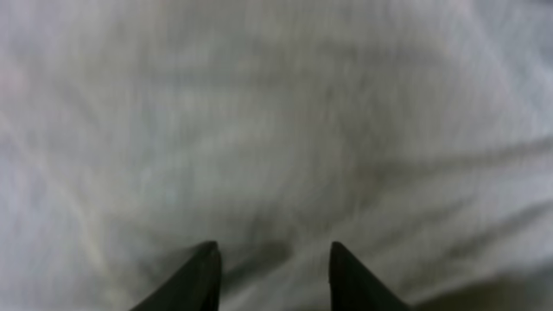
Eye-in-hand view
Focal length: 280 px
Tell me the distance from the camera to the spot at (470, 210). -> 14 centimeters
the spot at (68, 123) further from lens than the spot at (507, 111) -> No
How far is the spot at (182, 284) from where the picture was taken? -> 6 centimeters
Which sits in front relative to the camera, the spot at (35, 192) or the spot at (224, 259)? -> The spot at (35, 192)
